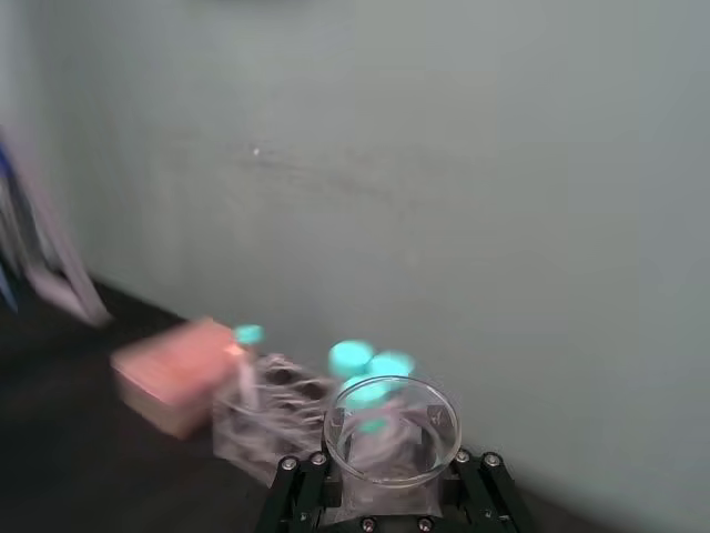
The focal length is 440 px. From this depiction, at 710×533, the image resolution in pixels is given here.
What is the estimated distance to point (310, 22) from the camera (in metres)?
0.667

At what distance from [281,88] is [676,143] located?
56.6 centimetres

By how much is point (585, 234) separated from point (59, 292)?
72.3 cm

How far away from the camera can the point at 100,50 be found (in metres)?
0.954

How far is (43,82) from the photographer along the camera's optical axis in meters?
1.110

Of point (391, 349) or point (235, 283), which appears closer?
point (391, 349)

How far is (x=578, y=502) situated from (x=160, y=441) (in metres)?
0.635

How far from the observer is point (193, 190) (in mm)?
931

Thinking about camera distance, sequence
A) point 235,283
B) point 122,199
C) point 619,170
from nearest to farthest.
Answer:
point 619,170
point 235,283
point 122,199

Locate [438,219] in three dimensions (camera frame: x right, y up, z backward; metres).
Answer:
(0.128, 0.072, -0.658)

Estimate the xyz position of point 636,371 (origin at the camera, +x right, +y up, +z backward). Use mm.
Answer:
(376, -139, -578)

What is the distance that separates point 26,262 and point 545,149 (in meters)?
0.756

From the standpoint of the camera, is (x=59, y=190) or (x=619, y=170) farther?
(x=59, y=190)

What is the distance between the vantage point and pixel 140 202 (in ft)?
3.436

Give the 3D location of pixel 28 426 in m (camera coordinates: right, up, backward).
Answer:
(-0.312, -0.153, -0.415)

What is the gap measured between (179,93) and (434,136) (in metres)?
0.546

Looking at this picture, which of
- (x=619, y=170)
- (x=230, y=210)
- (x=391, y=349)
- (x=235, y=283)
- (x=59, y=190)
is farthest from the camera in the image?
(x=59, y=190)

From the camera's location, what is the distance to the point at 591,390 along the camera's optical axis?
0.616m

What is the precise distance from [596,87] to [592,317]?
291 millimetres

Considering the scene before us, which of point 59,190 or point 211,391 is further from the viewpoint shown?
point 59,190

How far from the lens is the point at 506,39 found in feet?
1.759

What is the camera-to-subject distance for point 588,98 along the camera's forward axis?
0.511 m

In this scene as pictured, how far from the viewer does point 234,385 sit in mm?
388
